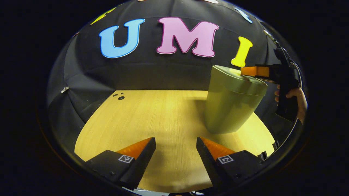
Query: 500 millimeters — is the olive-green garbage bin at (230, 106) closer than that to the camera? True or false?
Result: True
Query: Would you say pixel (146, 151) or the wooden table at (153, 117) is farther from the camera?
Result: That would be the wooden table at (153, 117).
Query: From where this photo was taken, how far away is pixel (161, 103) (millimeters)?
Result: About 542 millimeters from the camera.
